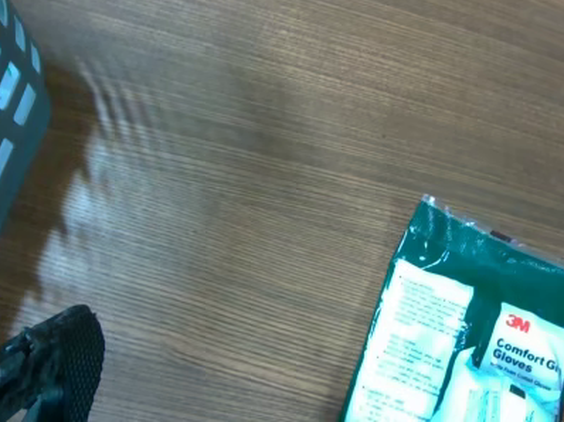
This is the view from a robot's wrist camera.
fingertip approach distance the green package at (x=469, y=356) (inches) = 5.2
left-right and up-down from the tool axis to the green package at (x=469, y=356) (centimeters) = 7.8 to the right and 15.5 down
